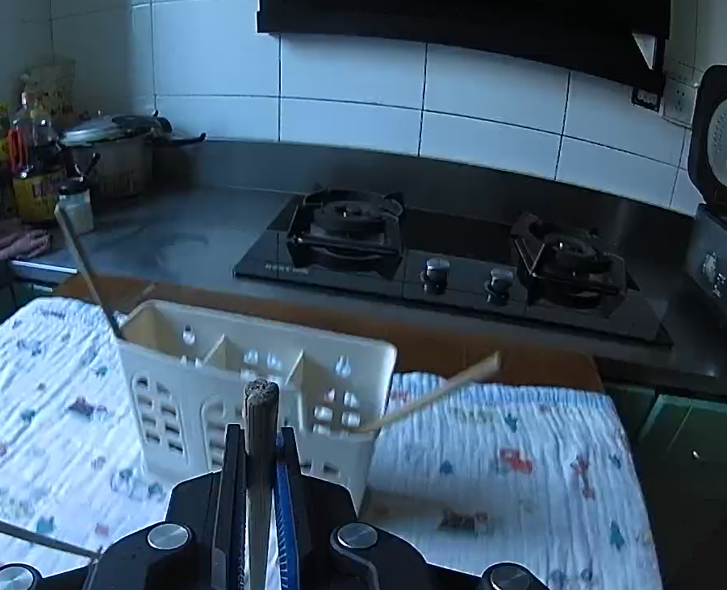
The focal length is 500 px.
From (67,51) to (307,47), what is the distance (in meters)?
0.677

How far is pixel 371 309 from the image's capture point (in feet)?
2.405

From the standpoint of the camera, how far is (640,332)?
2.480ft

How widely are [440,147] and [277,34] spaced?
45.5 centimetres

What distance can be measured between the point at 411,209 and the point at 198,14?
69.3 centimetres

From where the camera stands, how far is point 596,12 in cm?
83.8

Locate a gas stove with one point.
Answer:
(449,261)

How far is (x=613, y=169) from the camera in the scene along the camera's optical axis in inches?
41.93

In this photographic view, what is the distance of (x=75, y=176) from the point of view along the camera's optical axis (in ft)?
3.075

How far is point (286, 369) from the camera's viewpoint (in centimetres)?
36.8

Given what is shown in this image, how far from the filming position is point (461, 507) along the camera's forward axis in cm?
39.9

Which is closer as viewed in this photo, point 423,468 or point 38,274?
point 423,468

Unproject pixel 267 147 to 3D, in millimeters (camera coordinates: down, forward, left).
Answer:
(-352, 1133, 218)

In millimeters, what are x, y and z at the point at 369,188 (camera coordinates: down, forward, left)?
(-248, 1146, -18)

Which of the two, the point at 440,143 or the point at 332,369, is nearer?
the point at 332,369

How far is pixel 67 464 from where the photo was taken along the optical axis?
1.220 feet

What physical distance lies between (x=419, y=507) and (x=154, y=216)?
837 mm

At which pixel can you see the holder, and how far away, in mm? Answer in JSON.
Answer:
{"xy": [336, 390], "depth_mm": 365}

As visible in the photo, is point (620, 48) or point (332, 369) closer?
point (332, 369)
